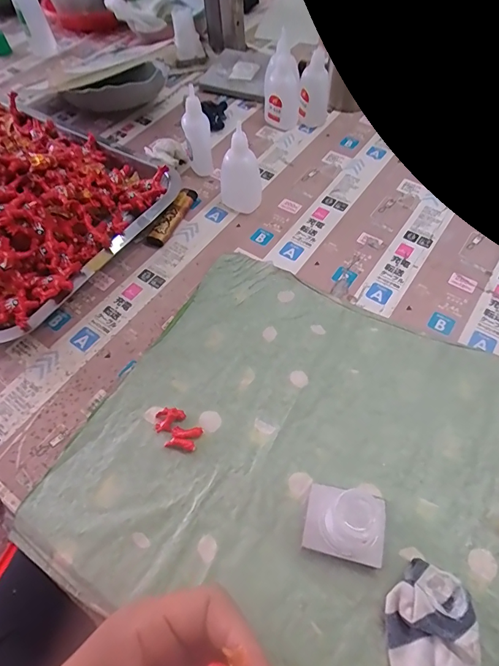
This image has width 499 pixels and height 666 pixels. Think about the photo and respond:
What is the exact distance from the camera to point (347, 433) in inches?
12.13

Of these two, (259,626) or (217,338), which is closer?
(259,626)

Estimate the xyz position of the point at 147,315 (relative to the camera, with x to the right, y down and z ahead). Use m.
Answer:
(-0.093, -0.016, 0.372)

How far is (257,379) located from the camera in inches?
13.16

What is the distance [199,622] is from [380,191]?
1.375 feet

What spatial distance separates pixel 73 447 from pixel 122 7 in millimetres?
625

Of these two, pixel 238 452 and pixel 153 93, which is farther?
pixel 153 93

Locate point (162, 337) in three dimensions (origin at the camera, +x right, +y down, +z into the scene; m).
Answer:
(-0.076, 0.004, 0.356)

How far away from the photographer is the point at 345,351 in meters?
0.34

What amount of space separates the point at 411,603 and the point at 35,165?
450mm

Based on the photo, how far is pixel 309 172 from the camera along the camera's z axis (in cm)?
46.7

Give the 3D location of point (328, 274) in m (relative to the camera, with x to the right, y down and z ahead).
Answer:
(0.075, -0.056, 0.389)

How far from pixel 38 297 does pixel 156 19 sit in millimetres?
490

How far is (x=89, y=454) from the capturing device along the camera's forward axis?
30.4 cm

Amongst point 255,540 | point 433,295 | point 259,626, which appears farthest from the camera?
point 433,295

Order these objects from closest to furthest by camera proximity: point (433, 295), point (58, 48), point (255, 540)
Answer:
point (255, 540) < point (433, 295) < point (58, 48)

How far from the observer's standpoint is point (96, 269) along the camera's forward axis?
14.63 inches

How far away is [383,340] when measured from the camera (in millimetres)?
348

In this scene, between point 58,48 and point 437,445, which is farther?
point 58,48

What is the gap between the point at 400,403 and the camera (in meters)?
0.32

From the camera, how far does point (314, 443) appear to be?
30.4 cm

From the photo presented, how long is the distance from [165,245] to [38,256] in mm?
117

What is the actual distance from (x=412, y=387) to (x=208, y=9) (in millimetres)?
591
